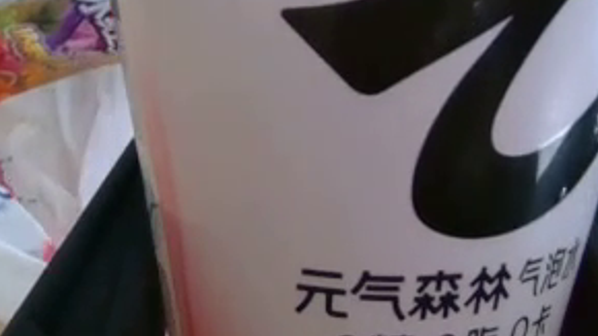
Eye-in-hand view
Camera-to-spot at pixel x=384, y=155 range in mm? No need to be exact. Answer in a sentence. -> Seen from the camera, the spot at pixel x=384, y=155 lies at a depth of 69 millimetres.
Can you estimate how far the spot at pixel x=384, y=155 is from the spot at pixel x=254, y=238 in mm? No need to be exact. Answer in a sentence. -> As the crow flies, the spot at pixel x=254, y=238 to the spot at pixel x=384, y=155 is 18 millimetres.
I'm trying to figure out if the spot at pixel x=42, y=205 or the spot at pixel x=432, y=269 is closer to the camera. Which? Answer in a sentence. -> Depth-wise, of the spot at pixel x=42, y=205 and the spot at pixel x=432, y=269, the nearer is the spot at pixel x=432, y=269.
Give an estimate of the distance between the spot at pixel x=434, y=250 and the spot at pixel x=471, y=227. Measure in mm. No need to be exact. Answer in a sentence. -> In the real scene, the spot at pixel x=434, y=250 and the spot at pixel x=471, y=227 are separated by 5 millimetres, point to point.
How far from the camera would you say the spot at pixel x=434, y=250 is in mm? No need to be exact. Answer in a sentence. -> The spot at pixel x=434, y=250 appears at a camera distance of 75 millimetres.
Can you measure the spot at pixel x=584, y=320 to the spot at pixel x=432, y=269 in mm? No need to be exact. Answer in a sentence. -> The 3D distance between the spot at pixel x=584, y=320 and the spot at pixel x=432, y=269 comes to 32 millimetres.
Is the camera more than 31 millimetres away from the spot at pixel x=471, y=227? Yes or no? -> yes
